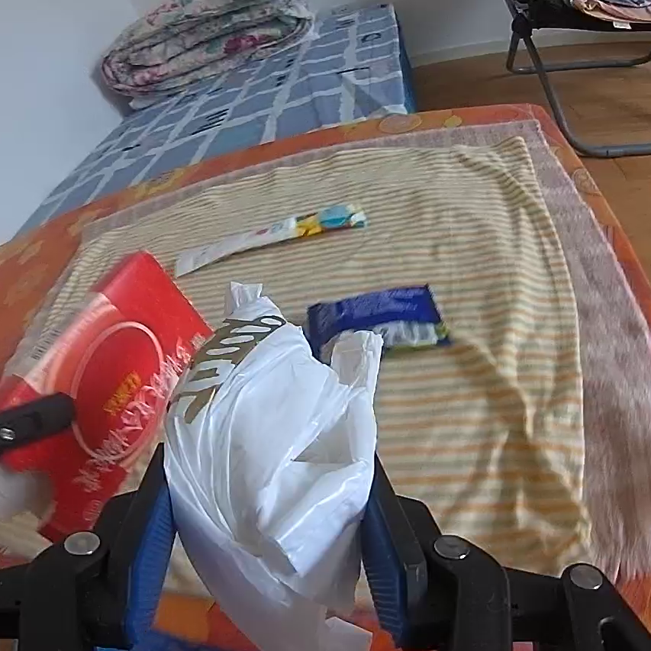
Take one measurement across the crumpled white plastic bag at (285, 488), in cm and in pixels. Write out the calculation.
Real size ≈ 4.1 cm
Endpoints: (167, 484), (370, 491)
Size in the image = √((370 - 167)² + (491 - 484)²) = 203 px
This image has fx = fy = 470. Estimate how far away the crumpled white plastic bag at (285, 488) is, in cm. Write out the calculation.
Depth = focal length · real size / size in the image = 470 · 4.1 / 203 = 9.5 cm
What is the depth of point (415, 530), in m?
0.076
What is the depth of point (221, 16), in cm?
108.6
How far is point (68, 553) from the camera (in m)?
0.067
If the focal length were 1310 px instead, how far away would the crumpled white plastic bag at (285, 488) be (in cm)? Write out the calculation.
Depth = focal length · real size / size in the image = 1310 · 4.1 / 203 = 26.5 cm
